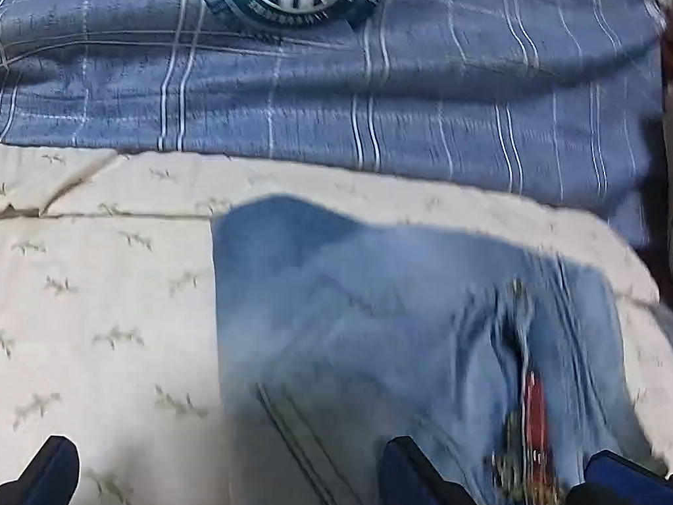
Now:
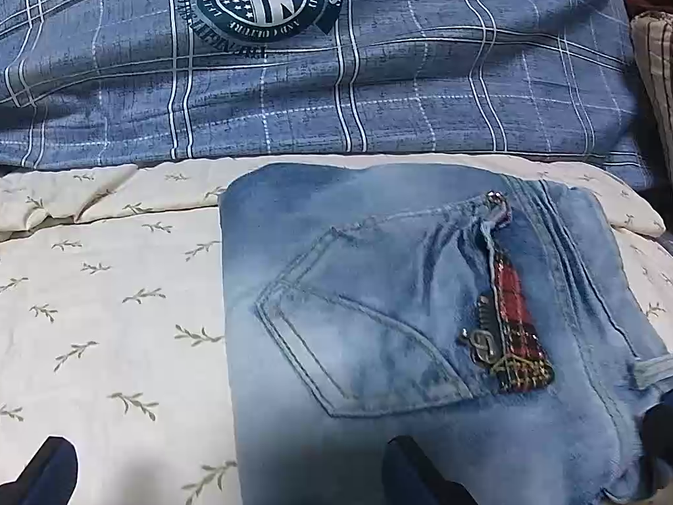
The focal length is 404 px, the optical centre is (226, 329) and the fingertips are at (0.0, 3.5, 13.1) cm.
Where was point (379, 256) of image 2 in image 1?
[402, 335]
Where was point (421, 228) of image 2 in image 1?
[447, 310]
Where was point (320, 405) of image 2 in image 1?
out of view
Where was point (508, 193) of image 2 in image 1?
[529, 277]
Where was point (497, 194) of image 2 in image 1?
[521, 282]
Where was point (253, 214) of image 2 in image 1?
[257, 260]
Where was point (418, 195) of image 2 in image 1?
[443, 268]
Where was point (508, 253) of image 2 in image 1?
[535, 361]
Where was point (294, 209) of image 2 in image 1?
[305, 262]
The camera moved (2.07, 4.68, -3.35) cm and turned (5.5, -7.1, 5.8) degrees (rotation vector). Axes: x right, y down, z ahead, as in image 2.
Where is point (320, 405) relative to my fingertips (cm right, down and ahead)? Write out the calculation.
Match in image 1: out of view, so can't triangulate
Depth by eye ≈ 13.6 cm
Right of the camera ≈ 3.3 cm
Down from the camera ≈ 2.7 cm
Offset = (right, down, depth) - fingertips = (3.3, 2.7, 13.6) - (0.0, 3.5, 13.1) = (3.3, -0.8, 0.5) cm
Is that point where the fingertips would close? maybe
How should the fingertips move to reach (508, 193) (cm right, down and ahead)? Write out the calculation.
Match in image 1: (529, 277)
Lens distortion: too large to triangulate
Depth by eye ≈ 17.3 cm
Right of the camera ≈ 15.5 cm
Down from the camera ≈ -7.4 cm
Offset = (right, down, depth) - fingertips = (15.5, -7.4, 17.3) - (0.0, 3.5, 13.1) = (15.5, -10.9, 4.2) cm
Is that point where the fingertips would close? no
